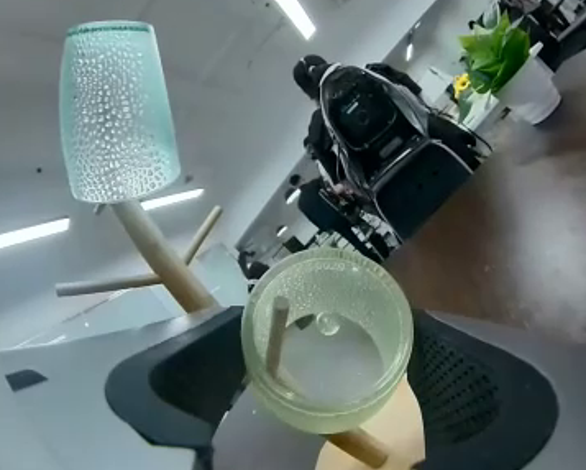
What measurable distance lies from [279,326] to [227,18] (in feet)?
12.269

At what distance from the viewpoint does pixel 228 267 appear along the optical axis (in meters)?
4.956

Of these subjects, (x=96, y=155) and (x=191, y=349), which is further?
(x=96, y=155)

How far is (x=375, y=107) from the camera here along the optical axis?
2.480 feet

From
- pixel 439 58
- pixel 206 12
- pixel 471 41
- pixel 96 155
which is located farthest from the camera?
pixel 439 58

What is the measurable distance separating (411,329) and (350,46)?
479.3cm

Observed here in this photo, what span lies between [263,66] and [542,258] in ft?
15.199

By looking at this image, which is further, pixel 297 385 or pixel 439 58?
pixel 439 58

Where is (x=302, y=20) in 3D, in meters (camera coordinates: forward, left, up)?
(2.233, -0.046, 2.487)

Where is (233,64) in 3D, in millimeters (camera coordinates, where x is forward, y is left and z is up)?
(3253, 995, 2577)

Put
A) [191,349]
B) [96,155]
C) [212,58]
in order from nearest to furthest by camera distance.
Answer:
[191,349] < [96,155] < [212,58]

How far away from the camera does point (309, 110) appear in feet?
13.321

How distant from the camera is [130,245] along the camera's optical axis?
12.703 ft

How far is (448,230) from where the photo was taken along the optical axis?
39.0 cm

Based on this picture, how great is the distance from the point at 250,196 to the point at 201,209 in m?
1.266

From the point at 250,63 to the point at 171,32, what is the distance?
1554 mm

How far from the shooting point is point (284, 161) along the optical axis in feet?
14.869

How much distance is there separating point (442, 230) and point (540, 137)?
0.790ft

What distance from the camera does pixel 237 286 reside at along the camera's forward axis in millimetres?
4749

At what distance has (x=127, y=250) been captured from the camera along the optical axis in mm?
3771

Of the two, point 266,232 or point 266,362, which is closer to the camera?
point 266,362

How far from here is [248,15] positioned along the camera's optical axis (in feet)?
8.441

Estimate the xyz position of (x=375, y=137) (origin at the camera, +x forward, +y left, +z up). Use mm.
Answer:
(805, -293, 347)
